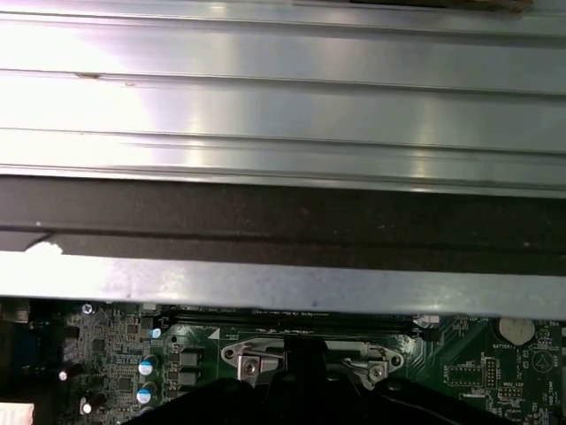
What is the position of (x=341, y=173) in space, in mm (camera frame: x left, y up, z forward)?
(-39, 29, 232)

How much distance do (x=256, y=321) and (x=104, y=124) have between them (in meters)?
0.165

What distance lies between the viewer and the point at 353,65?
22.8 cm

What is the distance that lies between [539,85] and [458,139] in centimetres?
6.1

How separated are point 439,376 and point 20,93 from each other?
1.037 feet

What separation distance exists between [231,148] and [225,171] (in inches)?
0.65

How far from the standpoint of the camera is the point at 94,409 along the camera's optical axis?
7.36 inches

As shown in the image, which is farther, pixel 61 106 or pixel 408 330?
pixel 61 106

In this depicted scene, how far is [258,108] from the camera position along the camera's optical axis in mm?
232

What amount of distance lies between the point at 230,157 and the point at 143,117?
0.211 feet

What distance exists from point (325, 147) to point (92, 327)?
179 mm

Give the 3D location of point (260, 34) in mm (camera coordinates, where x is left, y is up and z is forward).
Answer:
(15, 122, 231)

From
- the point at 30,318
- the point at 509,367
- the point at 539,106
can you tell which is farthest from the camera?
the point at 539,106

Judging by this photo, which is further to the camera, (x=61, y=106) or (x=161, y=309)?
(x=61, y=106)

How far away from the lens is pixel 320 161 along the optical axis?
0.233 meters

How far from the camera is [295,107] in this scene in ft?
0.759

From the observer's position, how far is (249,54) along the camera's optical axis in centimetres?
23.0

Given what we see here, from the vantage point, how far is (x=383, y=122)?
9.09 inches

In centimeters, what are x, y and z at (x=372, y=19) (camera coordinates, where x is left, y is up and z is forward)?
(-6.0, 13.1, 23.0)

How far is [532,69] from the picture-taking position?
8.90 inches

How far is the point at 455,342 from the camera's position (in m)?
0.198

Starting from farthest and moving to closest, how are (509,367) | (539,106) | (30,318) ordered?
(539,106), (509,367), (30,318)

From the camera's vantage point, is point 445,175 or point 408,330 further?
point 445,175
